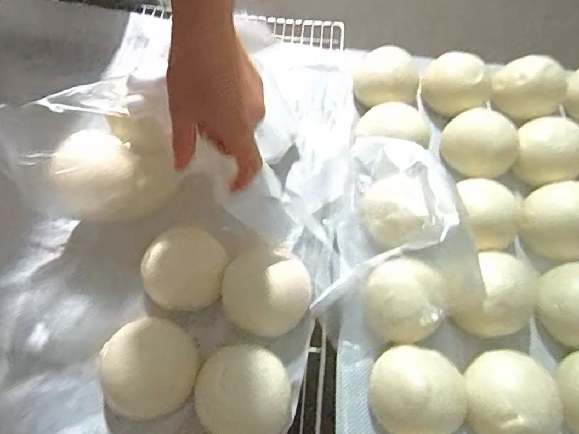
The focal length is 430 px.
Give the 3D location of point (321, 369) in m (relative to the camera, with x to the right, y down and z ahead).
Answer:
(0.032, 0.152, 0.429)

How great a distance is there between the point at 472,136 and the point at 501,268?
184mm

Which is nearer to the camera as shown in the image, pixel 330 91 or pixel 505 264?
pixel 505 264

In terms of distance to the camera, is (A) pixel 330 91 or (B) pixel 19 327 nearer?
(B) pixel 19 327

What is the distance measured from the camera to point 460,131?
55.2 centimetres

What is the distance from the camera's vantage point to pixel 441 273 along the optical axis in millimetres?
418

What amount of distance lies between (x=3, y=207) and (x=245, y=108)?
33.5cm

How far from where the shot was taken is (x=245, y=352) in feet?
1.277

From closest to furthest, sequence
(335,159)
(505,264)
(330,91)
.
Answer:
(505,264) → (335,159) → (330,91)

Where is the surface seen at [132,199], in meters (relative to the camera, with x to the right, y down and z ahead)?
(-0.164, -0.019, 0.443)

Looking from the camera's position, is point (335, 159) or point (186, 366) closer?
point (186, 366)

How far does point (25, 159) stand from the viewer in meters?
0.328

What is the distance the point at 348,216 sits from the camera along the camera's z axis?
0.482 metres

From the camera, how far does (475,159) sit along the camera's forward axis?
53.9 cm

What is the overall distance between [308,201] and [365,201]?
0.063 metres

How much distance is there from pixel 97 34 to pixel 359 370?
54.8cm

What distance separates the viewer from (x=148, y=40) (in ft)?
1.947

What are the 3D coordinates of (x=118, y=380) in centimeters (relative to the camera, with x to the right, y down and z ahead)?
(-15.2, 14.5, 37.6)

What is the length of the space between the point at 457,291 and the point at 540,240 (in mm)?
165

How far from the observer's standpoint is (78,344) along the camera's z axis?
0.410m

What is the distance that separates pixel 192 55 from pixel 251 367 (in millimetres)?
264

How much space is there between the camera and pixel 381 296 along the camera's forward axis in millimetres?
429

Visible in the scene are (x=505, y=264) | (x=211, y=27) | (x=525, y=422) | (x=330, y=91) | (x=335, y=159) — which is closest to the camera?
(x=211, y=27)
